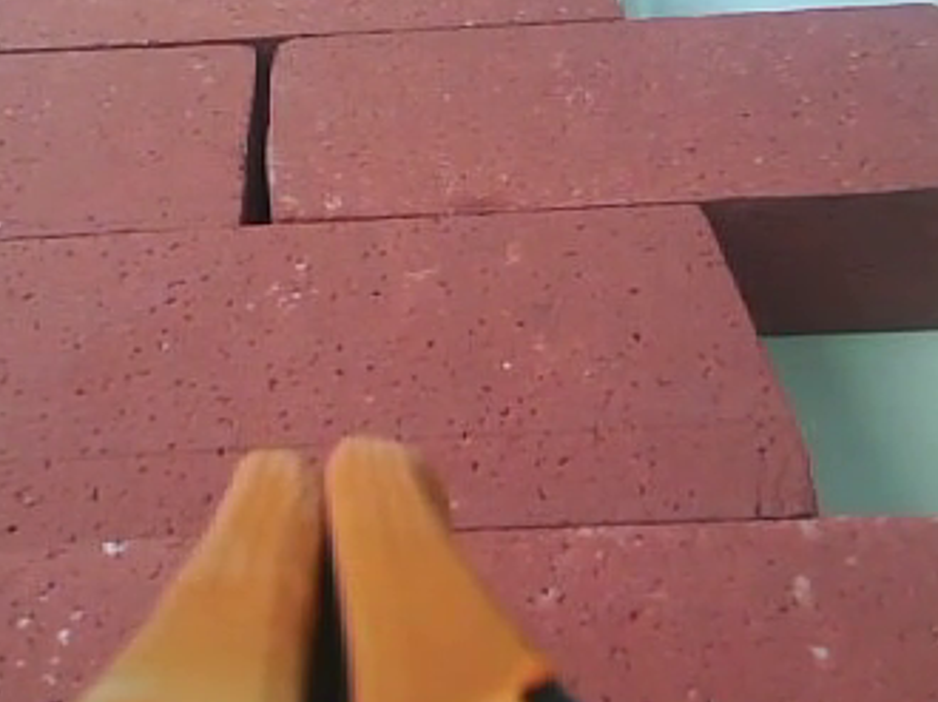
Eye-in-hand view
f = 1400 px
How far forward along the gripper's axis does the brick near (882, 180) sit relative to the gripper's fingertips? around 26.9 cm
Tell me the sideways offset of the brick near (882, 180) relative to the end effector. 15.8 cm to the right
